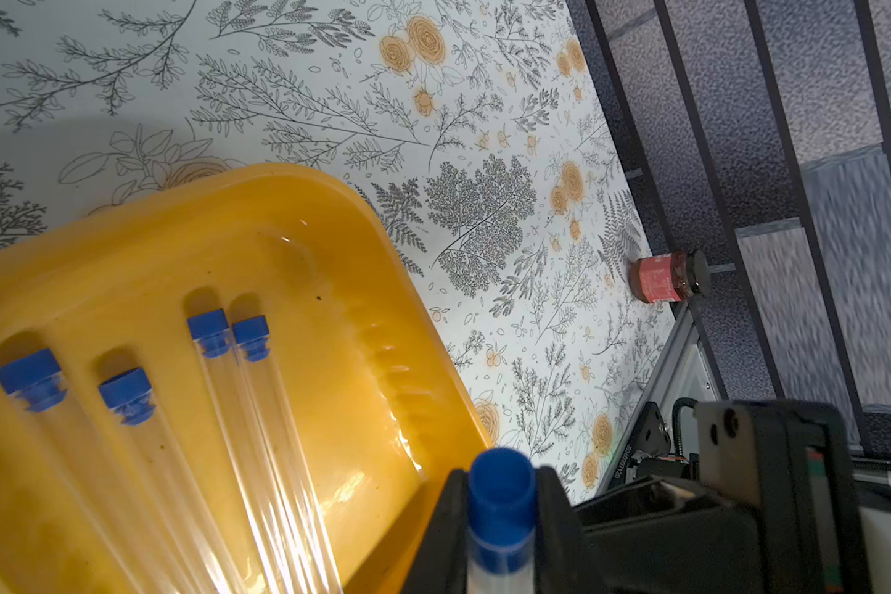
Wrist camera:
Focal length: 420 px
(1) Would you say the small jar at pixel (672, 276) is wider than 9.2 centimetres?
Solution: No
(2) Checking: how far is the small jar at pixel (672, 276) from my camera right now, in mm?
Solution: About 500 millimetres
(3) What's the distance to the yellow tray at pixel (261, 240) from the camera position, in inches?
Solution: About 9.1 inches
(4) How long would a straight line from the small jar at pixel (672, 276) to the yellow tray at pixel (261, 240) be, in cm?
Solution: About 43.7 centimetres
